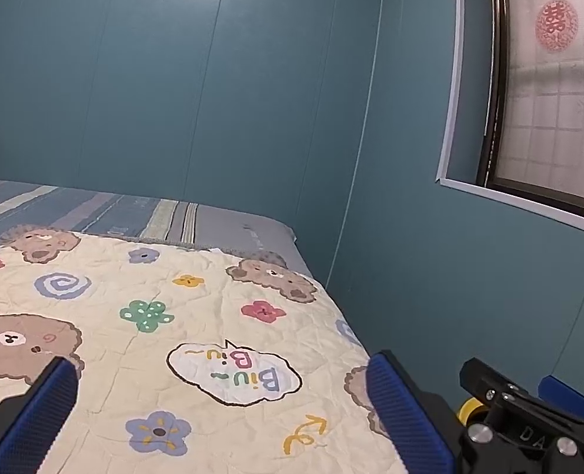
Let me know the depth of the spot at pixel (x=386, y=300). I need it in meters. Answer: 1.370 meters.
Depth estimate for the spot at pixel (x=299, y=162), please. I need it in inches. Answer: 73.7 inches.
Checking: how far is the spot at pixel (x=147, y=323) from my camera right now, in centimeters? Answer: 56.2 centimeters.
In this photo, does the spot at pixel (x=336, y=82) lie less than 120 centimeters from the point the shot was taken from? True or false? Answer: False.
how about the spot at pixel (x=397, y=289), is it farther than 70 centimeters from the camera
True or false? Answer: True.
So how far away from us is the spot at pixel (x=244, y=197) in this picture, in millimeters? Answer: 1873 millimeters.
